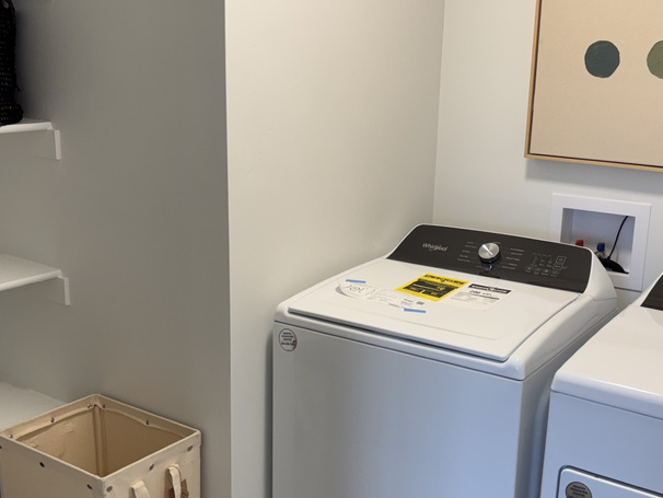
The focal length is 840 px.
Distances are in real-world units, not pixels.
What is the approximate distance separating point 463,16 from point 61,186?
3.85ft

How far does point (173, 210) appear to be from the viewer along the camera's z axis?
1880mm

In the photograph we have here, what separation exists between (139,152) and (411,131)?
795mm

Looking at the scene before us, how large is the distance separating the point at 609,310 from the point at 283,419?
33.9 inches

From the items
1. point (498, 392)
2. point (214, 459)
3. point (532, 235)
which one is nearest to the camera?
point (498, 392)

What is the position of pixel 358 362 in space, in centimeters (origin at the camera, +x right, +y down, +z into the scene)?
(6, 25, 182)

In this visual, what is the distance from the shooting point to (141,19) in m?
1.83

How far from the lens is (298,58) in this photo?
75.0 inches

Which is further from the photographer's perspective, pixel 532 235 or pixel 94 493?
pixel 532 235

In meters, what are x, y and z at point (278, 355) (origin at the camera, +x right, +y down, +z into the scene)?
(-0.12, 0.24, 1.94)

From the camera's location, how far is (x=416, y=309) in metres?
1.88

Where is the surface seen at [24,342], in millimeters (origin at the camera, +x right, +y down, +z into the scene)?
(-821, 251, 2311)

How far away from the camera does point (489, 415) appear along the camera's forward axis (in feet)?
5.41

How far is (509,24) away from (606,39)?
0.29 m

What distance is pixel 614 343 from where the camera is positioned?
170 cm

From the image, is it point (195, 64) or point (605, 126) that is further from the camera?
point (605, 126)

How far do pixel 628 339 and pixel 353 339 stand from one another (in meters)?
0.58

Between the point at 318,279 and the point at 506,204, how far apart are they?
614mm

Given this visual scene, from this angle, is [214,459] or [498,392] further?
[214,459]

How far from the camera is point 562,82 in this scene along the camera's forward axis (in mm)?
2183

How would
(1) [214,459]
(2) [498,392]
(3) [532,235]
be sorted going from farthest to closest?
(3) [532,235] → (1) [214,459] → (2) [498,392]

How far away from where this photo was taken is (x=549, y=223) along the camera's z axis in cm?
229

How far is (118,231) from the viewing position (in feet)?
6.56
